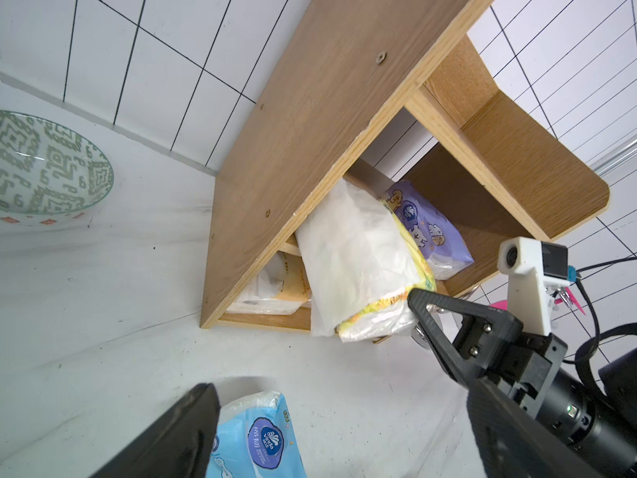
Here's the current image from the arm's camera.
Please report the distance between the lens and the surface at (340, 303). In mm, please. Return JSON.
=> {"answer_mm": 204}
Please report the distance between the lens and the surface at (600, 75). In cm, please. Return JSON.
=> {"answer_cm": 47.9}
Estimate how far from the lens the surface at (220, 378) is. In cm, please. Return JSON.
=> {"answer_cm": 31.0}
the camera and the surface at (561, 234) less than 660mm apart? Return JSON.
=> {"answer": true}
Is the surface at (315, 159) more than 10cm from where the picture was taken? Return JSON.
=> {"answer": true}
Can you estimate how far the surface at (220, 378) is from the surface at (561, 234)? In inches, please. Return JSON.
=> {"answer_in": 17.4}
